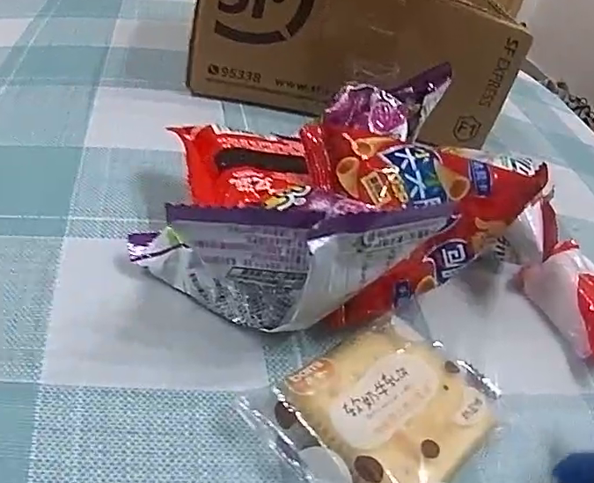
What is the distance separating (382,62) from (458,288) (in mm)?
149

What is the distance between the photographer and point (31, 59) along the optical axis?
1.116ft

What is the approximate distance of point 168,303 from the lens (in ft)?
0.651

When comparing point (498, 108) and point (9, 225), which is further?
point (498, 108)

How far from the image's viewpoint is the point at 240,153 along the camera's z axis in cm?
22.4

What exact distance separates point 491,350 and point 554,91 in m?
1.947

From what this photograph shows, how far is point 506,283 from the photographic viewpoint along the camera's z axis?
0.876 ft

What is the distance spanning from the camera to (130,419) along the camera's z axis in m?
0.157

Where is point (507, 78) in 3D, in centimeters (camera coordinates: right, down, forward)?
(13.8, -11.1, 32.6)

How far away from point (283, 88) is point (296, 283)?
7.94 inches

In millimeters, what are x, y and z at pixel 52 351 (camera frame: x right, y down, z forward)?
(-83, 36, 168)

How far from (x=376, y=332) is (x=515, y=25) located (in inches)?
9.17

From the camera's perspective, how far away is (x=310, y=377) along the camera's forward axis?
0.543ft

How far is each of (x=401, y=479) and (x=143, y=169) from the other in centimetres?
18.9

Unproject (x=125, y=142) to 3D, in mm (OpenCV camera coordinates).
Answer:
(-89, -56, 277)

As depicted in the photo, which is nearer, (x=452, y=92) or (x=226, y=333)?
(x=226, y=333)

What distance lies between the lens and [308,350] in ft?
0.653

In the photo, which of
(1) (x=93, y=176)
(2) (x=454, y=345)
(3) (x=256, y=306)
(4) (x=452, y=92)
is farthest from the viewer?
(4) (x=452, y=92)

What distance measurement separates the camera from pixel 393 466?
0.149 metres

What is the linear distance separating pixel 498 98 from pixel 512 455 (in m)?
0.236

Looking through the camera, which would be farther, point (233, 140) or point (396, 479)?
point (233, 140)

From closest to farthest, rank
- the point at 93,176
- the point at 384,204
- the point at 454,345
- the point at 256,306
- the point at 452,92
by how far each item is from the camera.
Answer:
the point at 256,306 < the point at 384,204 < the point at 454,345 < the point at 93,176 < the point at 452,92

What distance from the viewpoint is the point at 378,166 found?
0.206m
